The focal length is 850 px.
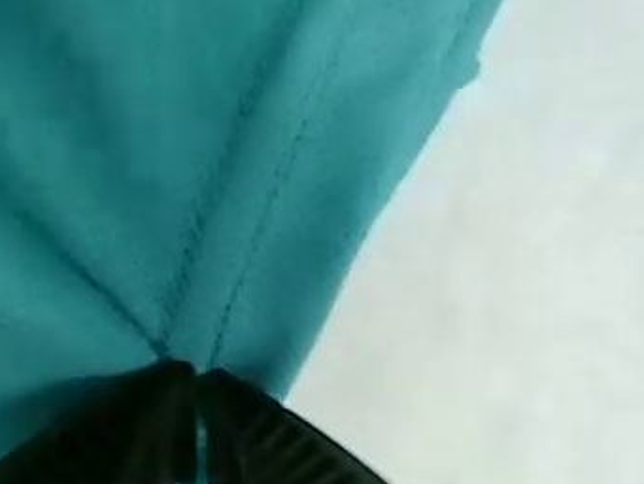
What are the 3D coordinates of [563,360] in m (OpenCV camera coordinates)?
(0.038, 0.019, 0.137)

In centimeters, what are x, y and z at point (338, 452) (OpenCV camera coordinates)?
(0.2, 2.7, 10.9)

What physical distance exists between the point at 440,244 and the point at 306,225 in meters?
0.021

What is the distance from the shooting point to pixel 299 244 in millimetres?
135

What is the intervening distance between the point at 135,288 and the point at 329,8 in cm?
5.3

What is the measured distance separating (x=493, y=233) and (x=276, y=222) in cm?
3.3

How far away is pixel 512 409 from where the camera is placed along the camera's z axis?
138mm

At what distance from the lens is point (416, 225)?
0.132m

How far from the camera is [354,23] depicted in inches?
5.22

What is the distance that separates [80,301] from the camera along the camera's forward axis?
13.2 centimetres

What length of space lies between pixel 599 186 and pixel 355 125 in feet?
0.124

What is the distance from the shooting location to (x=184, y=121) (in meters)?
0.133

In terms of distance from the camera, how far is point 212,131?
0.134 meters

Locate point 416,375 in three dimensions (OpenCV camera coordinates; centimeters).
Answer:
(1.5, 2.1, 13.5)

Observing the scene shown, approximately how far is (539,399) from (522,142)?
4.0cm

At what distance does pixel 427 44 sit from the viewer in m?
0.133

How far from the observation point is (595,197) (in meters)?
0.135

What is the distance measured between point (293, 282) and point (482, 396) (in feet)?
0.114
